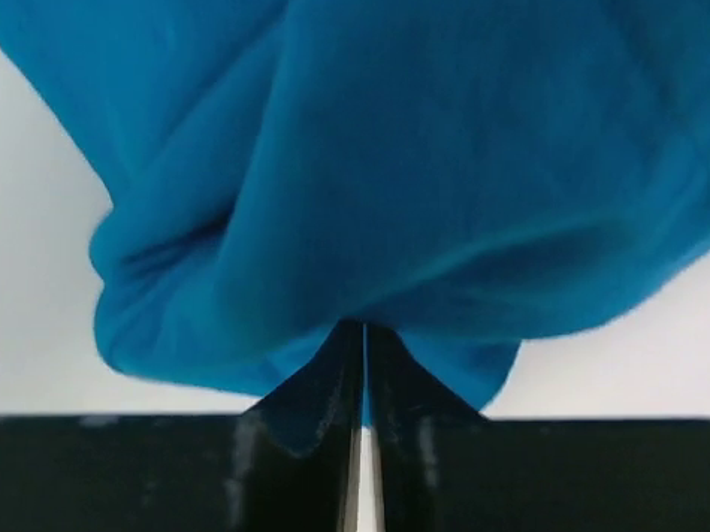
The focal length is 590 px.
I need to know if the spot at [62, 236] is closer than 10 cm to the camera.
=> No
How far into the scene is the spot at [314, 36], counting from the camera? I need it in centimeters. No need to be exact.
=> 12 cm
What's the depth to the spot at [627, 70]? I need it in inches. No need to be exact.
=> 5 in
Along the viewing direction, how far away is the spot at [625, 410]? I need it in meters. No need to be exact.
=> 0.22 m
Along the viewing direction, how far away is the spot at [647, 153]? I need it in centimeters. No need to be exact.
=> 14 cm
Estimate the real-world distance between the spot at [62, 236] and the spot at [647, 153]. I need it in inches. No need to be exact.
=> 6 in
